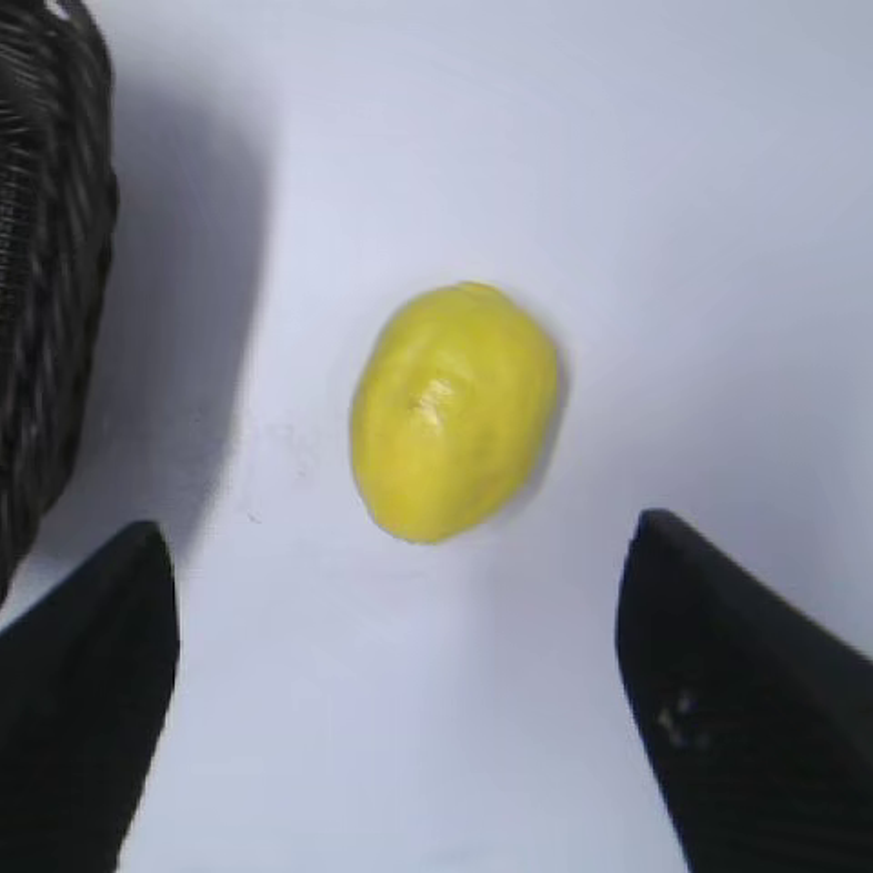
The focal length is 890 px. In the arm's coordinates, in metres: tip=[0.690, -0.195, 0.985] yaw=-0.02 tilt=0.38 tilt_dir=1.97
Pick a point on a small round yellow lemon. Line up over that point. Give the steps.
Small round yellow lemon: pixel (453, 411)
Spot straight below the gripper: (474, 448)
Error right in the picture ≈ -0.006 m
Error up in the picture ≈ 0.012 m
Picture right, in the arm's axes = (cos(yaw), sin(yaw)) = (cos(-0.02), sin(-0.02)) = (1.000, -0.020)
Picture up, in the arm's axes = (-sin(yaw), cos(yaw)) = (0.020, 1.000)
Move = error right × picture right + error up × picture up = -0.006 × (1.000, -0.020) + 0.012 × (0.020, 1.000) = (-0.006, 0.012) m
New position = tip + move = (0.690, -0.195) + (-0.006, 0.012) = (0.684, -0.183) m
Distance to move = √((-0.006)² + 0.012²) = 0.013 m
Lined up already (within 0.02 m)? 0.013 < 0.02, so yes
